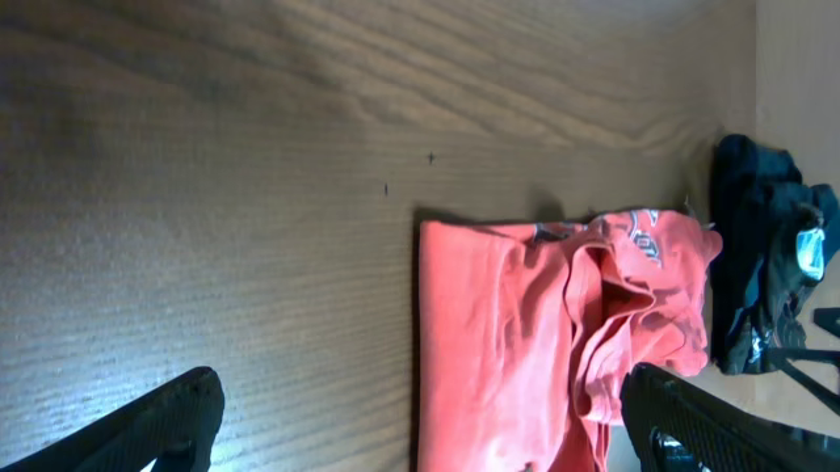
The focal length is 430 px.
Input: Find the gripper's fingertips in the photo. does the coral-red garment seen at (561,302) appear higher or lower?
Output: In the photo, the coral-red garment seen at (561,302) appears higher than the gripper's fingertips.
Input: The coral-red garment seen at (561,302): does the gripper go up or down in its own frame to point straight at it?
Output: You'd move down.
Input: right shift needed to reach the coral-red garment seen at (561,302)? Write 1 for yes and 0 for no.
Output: 1
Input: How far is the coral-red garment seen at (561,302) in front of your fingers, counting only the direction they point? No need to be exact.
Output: The coral-red garment seen at (561,302): 0.17 m.
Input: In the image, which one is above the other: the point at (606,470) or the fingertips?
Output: In the image, the fingertips are above the point at (606,470).
